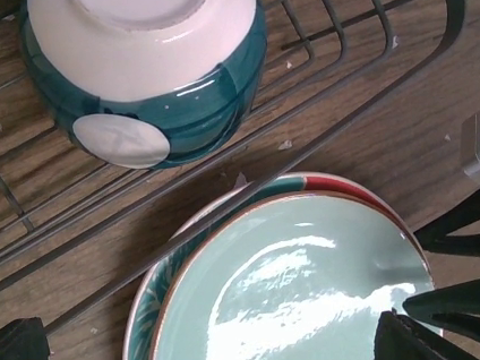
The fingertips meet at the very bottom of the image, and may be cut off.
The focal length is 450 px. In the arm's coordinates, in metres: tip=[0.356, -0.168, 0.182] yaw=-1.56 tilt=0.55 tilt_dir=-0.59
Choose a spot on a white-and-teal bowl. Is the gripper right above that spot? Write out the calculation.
White-and-teal bowl: at (154, 285)
Going straight down, the gripper lands at: (114, 246)
Error right in the picture ≈ 0.018 m
Error up in the picture ≈ -0.019 m
Picture right, in the arm's axes = (cos(yaw), sin(yaw)) = (cos(-1.56), sin(-1.56)) = (0.011, -1.000)
Picture up, in the arm's axes = (-sin(yaw), cos(yaw)) = (1.000, 0.011)
Move = error right * picture right + error up * picture up = 0.018 * (0.011, -1.000) + (-0.019) * (1.000, 0.011) = (-0.019, -0.018) m
Goal = tip + move = (0.356, -0.168) + (-0.019, -0.018) = (0.337, -0.186) m
Distance to move = sqrt((-0.019)^2 + (-0.018)^2) = 0.026 m
Lined up (within 0.02 m)? 0.026 >= 0.02, so no
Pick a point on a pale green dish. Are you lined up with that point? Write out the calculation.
Pale green dish: at (275, 305)
Going straight down, the gripper lands at: (114, 246)
Error right in the picture ≈ 0.094 m
Error up in the picture ≈ -0.039 m
Picture right, in the arm's axes = (cos(yaw), sin(yaw)) = (cos(-1.56), sin(-1.56)) = (0.011, -1.000)
Picture up, in the arm's axes = (-sin(yaw), cos(yaw)) = (1.000, 0.011)
Move = error right * picture right + error up * picture up = 0.094 * (0.011, -1.000) + (-0.039) * (1.000, 0.011) = (-0.038, -0.094) m
Goal = tip + move = (0.356, -0.168) + (-0.038, -0.094) = (0.318, -0.262) m
Distance to move = sqrt((-0.038)^2 + (-0.094)^2) = 0.101 m
Lined up (within 0.02 m)? 0.101 >= 0.02, so no
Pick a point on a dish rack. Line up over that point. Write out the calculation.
Dish rack: at (292, 75)
Going straight down, the gripper lands at: (114, 246)
Error right in the picture ≈ 0.115 m
Error up in the picture ≈ 0.107 m
Picture right, in the arm's axes = (cos(yaw), sin(yaw)) = (cos(-1.56), sin(-1.56)) = (0.011, -1.000)
Picture up, in the arm's axes = (-sin(yaw), cos(yaw)) = (1.000, 0.011)
Move = error right * picture right + error up * picture up = 0.115 * (0.011, -1.000) + 0.107 * (1.000, 0.011) = (0.108, -0.114) m
Goal = tip + move = (0.356, -0.168) + (0.108, -0.114) = (0.464, -0.282) m
Distance to move = sqrt(0.108^2 + (-0.114)^2) = 0.157 m
Already lined up (within 0.02 m)? 0.157 >= 0.02, so no
